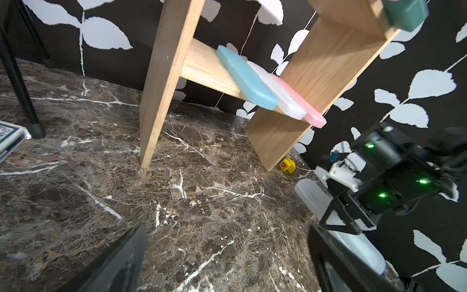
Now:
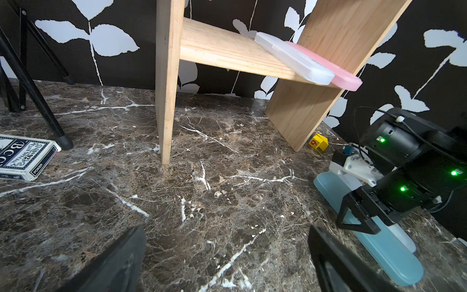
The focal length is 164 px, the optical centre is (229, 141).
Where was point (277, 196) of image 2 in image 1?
[247, 210]
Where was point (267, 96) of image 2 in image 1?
[248, 115]
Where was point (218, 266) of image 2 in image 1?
[186, 274]
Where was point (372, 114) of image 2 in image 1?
[333, 147]
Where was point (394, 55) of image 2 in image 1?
[353, 102]
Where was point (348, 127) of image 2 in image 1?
[312, 156]
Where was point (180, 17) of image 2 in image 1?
[188, 43]
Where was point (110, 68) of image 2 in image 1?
[96, 60]
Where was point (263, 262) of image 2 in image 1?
[228, 271]
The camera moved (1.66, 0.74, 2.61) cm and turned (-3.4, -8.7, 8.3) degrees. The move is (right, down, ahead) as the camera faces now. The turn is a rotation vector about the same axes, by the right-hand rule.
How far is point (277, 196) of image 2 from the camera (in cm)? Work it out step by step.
In image 1: (247, 210)
Lens distortion: small
Without the rotation = (247, 210) rotated by (3.4, 8.7, -8.3) degrees = (281, 196)
Parallax in x = 281 - 277 = 4 px, too small to triangulate
Estimated depth ~ 36.2 cm
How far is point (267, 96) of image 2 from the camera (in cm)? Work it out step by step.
In image 1: (248, 115)
Lens distortion: small
Without the rotation = (248, 115) rotated by (3.4, 8.7, -8.3) degrees = (269, 100)
Parallax in y = 100 - 96 = 4 px, too small to triangulate
Estimated depth ~ 75.1 cm
